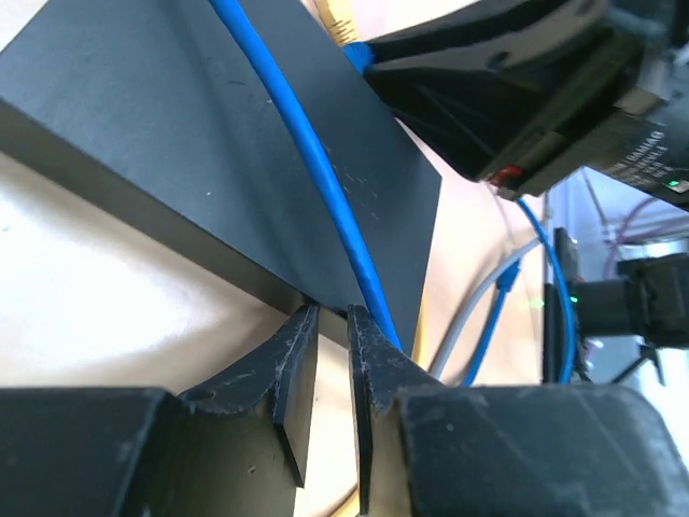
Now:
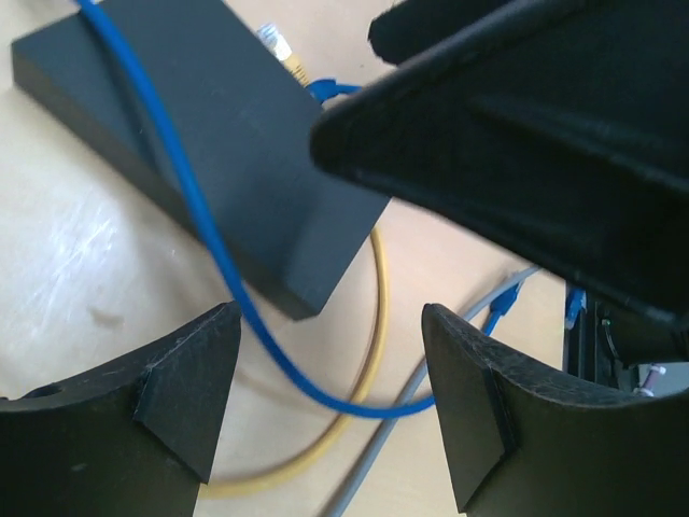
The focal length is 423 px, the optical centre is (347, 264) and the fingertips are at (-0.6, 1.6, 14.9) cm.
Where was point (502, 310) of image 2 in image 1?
[508, 286]
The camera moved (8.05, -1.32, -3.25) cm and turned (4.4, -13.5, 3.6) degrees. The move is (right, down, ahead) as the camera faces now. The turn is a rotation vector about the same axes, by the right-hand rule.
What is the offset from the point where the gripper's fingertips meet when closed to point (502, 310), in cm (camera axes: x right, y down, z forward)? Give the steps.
Same point in image 1: (508, 286)
Lens distortion: small
With the camera's turn undone = (508, 286) rotated by (-4.4, 13.5, -3.6) degrees = (640, 309)
Shift in x = 640 - 502 = 138 px
Pixels from centre = 640 - 347 = 293 px
Depth = (focal length · move right - pixels from centre · move ahead) / shift = (423 · 8.05 - 293 · (-3.25)) / 138 = (3405.15 - (-952.25)) / 138 = 4357.4 / 138 = 31.6 cm
Right of the camera = (x - centre x) · depth / focal length = (502 - 347) · 31.6 / 423 = 11.6 cm
Down from the camera = (y - centre y) · depth / focal length = (310 - 264) · 31.6 / 423 = 3.4 cm
From the fingertips = (right, down, depth) - fingertips = (11.6, 3.4, 31.6) - (-0.6, 1.6, 14.9) = (12.2, 1.8, 16.7) cm
Between the fingers? no
